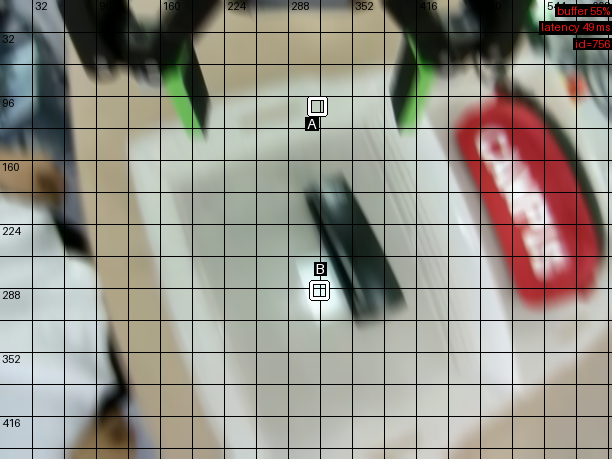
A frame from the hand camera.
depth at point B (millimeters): 289
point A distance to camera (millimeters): 266
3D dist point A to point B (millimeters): 151
